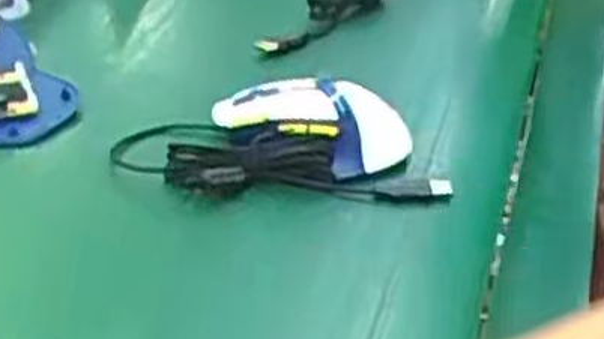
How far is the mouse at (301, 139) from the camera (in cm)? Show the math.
Endpoints: (124, 169), (441, 177)
Real span ≈ 19.2 cm
Span in the image = √((441 - 124)² + (177 - 169)²) = 317 px
Focal length ≈ 1010 px
Depth = focal length × real span / span in the image = 1010 × 19.2 / 317 = 61.2 cm
